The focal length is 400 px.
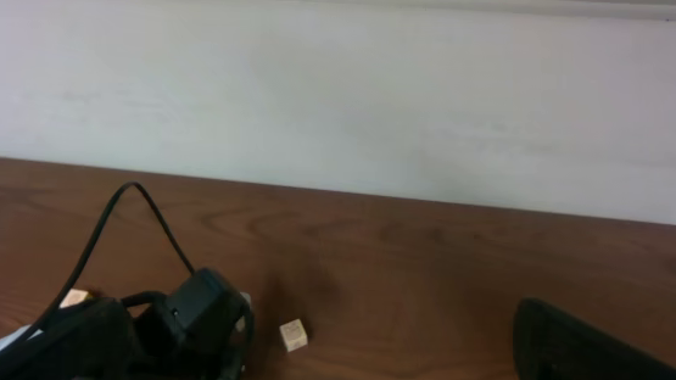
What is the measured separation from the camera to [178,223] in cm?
72.7

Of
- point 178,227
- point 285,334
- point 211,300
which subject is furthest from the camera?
point 178,227

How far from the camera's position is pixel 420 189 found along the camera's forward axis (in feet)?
2.590

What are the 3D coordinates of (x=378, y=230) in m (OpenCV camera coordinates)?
(0.072, 0.074, 0.729)

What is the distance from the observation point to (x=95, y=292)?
0.624m

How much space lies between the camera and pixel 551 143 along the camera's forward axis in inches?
27.09

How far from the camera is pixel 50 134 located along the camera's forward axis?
2.694ft

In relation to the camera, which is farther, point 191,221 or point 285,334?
point 191,221

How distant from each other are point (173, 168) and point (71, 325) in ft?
2.702

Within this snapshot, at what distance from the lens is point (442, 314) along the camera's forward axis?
62.1cm

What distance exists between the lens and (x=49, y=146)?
0.843 meters

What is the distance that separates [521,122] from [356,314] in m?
0.415

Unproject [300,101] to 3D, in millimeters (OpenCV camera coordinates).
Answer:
(-68, -156, 695)

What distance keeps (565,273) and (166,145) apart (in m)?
0.779

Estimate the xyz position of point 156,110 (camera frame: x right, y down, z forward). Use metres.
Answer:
(-0.354, -0.155, 0.746)

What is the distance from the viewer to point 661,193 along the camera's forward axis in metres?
0.725

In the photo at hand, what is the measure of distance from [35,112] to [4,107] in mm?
77

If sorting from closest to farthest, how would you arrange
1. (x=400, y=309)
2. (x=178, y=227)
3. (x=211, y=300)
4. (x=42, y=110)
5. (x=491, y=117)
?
(x=211, y=300), (x=400, y=309), (x=491, y=117), (x=178, y=227), (x=42, y=110)

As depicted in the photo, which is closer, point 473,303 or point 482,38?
point 482,38

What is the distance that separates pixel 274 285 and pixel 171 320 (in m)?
0.306

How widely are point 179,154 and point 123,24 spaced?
0.267 m

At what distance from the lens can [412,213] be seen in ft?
2.490

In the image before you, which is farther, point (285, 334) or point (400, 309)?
point (400, 309)
